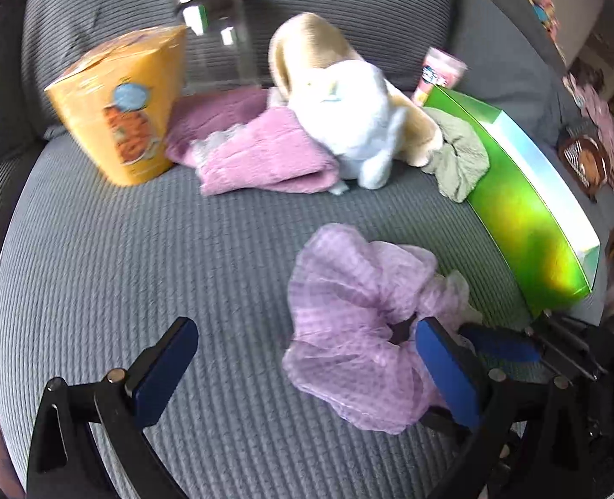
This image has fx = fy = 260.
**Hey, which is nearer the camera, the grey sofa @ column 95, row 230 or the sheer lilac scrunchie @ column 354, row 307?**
sheer lilac scrunchie

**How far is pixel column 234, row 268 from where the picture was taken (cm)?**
16.1

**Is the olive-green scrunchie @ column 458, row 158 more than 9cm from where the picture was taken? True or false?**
True

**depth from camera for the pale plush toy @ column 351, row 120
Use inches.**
5.7

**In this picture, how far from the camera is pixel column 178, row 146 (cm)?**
18.1

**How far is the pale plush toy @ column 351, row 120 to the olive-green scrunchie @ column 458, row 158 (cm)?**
14.0

